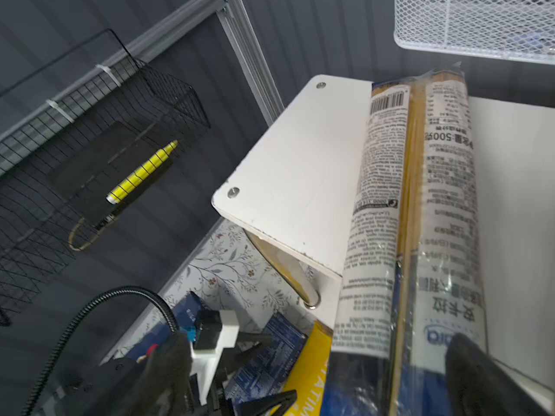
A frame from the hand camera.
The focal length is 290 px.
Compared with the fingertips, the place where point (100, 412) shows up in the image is lower.
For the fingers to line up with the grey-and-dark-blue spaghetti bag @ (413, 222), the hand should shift 5.8 centimetres right.
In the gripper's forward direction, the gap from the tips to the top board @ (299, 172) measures 18.8 centimetres.
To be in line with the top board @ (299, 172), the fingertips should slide 2.1 centimetres left.
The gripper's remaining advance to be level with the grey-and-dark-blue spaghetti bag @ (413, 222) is 9.4 centimetres.
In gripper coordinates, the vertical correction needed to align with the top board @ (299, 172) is 2.5 centimetres down.
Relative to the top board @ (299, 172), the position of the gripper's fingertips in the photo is lower.
